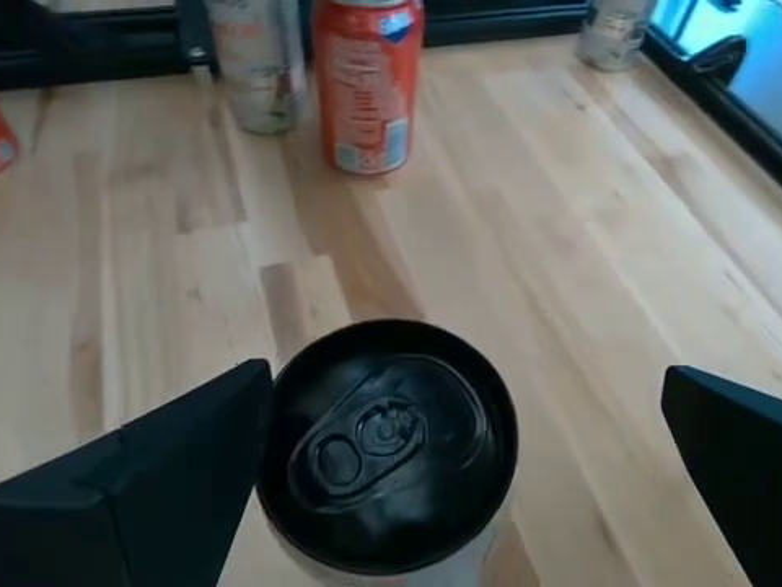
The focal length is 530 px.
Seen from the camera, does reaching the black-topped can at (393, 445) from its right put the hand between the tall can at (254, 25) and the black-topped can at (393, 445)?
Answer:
No.
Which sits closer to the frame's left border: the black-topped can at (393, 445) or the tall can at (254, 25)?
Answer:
The tall can.
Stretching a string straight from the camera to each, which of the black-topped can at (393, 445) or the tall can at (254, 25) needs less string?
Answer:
The black-topped can.
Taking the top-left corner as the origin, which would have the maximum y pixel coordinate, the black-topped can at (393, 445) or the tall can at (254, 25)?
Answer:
The black-topped can.
